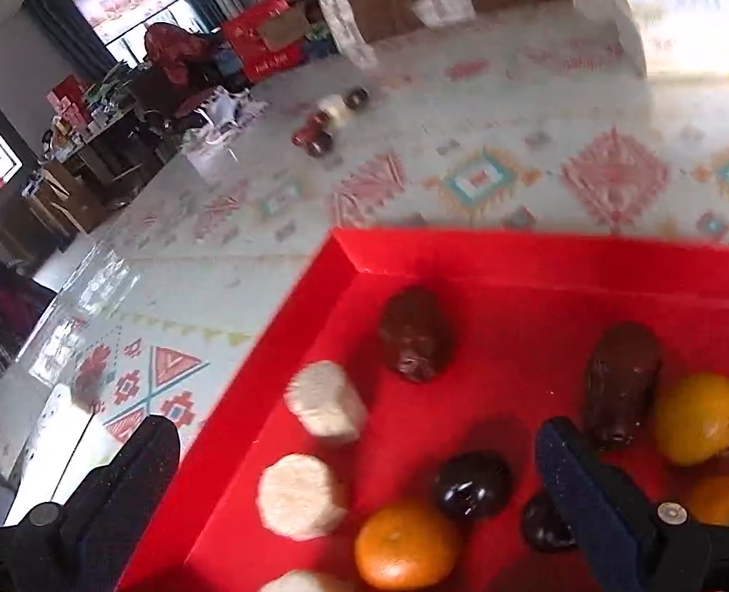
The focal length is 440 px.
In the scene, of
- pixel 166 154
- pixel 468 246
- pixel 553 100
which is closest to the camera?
pixel 468 246

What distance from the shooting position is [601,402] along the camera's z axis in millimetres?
130

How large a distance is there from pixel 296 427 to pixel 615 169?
23.6 cm

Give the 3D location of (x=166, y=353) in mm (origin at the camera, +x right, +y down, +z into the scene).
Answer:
(-150, 44, 308)

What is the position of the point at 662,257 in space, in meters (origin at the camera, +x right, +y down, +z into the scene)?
(0.117, -0.015, 0.144)

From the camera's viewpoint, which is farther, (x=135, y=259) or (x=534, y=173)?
(x=135, y=259)

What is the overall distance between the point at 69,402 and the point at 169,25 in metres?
3.608

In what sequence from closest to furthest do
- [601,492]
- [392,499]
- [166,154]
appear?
[601,492] → [392,499] → [166,154]

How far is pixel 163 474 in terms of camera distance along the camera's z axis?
0.091 m

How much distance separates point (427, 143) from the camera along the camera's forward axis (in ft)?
1.119

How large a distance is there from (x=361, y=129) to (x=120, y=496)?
40.5cm

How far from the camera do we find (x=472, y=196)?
0.271 m

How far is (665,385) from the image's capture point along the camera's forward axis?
14.0 centimetres

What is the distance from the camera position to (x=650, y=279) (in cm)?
15.5

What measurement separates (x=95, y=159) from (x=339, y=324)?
14.247 feet

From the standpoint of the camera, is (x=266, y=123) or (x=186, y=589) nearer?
(x=186, y=589)

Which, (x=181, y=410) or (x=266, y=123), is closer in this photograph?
(x=181, y=410)

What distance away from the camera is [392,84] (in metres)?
0.471

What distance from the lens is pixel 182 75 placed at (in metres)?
2.970

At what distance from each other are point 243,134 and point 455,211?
0.439 metres

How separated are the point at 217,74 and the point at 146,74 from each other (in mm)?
623

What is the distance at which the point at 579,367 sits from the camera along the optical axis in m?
0.164

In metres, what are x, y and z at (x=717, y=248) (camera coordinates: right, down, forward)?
(0.134, -0.018, 0.126)
